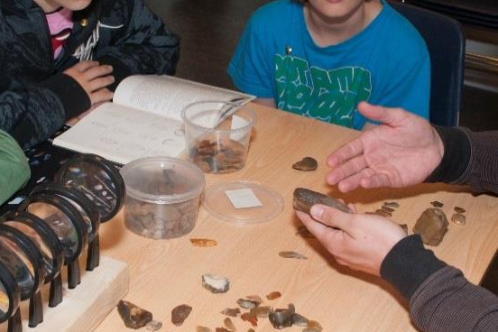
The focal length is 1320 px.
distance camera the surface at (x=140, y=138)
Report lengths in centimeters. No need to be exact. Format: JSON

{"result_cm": 204}

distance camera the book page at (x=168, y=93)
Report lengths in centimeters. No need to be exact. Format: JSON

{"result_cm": 216}

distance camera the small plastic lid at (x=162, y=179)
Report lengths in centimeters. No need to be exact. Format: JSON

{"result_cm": 188}

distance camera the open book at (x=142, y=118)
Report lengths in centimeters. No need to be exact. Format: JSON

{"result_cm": 212}

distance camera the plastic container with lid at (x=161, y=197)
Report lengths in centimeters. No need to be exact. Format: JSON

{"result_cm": 181}

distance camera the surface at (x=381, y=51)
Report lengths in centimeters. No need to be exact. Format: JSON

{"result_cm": 236}

